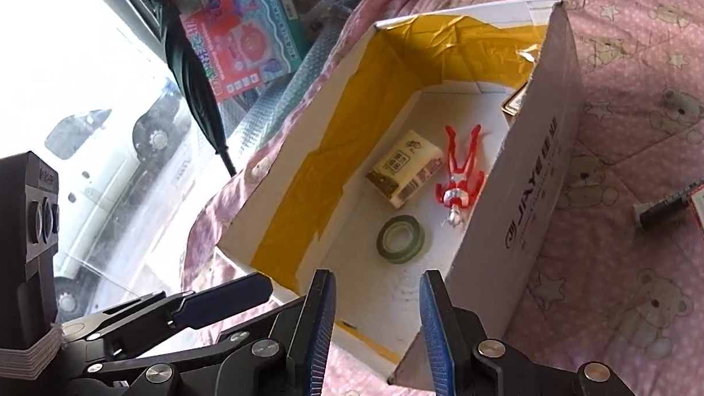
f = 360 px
Scanning the photo bottom row first and moving up, which gets encountered later, the green tape roll or the tissue pack?
Answer:
The tissue pack.
One statement says the white cardboard box seen at column 540, row 152 is right of the image centre; another says it is left. Which should be rejected, the first or the second?
Answer:
The second.
